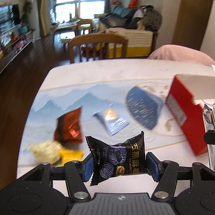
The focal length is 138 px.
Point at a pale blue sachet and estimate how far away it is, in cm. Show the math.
Position in the image: (112, 120)
Edges: (103, 109), (120, 130)
Size in pixels = √((120 - 103)² + (130 - 109)²) = 27 px
Real size ≈ 7.2 cm
Depth = focal length · real size / size in pixels = 138 · 7.2 / 27 = 36.8 cm
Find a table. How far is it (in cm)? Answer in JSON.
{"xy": [90, 71], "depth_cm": 52.7}
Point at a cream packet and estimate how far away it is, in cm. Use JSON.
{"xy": [45, 151], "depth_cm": 23.2}
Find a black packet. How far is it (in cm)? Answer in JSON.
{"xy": [118, 159], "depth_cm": 13.2}
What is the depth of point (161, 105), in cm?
42.7
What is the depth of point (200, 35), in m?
1.933
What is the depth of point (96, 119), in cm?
36.9
